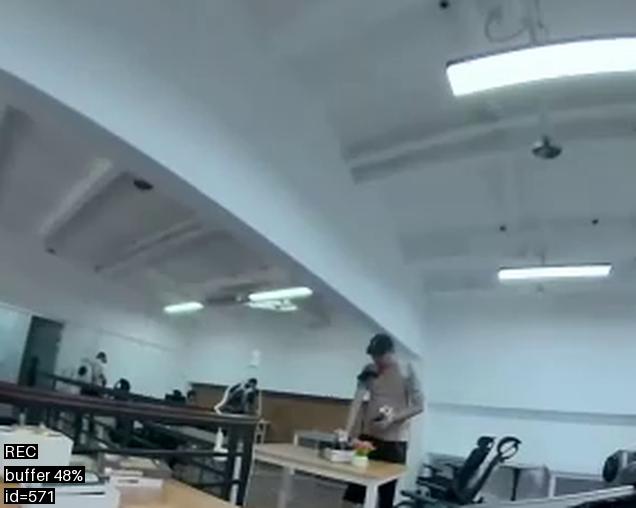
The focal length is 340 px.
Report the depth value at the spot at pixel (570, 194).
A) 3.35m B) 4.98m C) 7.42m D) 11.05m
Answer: A)
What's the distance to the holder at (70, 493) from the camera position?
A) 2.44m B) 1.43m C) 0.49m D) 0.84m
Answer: C)
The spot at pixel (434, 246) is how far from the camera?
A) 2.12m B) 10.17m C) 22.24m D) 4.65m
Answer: D)
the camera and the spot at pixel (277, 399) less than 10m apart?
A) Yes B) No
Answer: A)
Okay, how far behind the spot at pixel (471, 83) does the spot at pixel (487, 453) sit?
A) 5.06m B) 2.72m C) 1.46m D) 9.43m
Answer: C)
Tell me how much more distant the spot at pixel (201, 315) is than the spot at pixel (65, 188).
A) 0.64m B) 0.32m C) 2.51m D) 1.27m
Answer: C)
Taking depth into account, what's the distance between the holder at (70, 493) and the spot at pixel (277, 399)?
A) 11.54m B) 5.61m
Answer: B)
